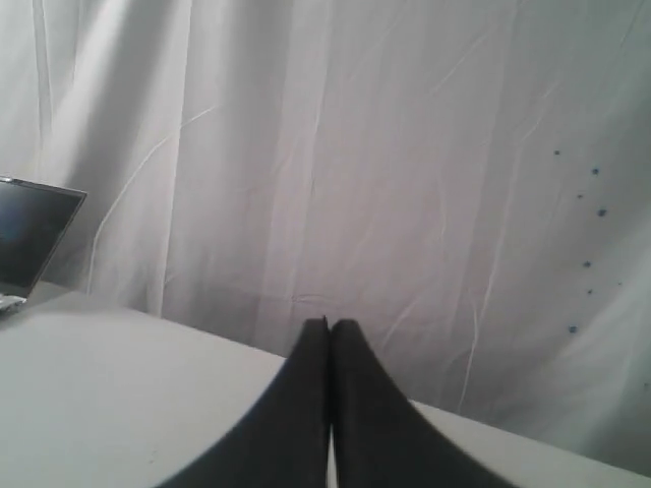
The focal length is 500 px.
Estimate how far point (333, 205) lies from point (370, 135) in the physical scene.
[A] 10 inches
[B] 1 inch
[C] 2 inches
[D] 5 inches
D
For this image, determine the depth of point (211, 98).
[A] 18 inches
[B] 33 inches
B
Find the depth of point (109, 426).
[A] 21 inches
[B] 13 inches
A
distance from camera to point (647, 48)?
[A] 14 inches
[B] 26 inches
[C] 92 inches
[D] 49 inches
B
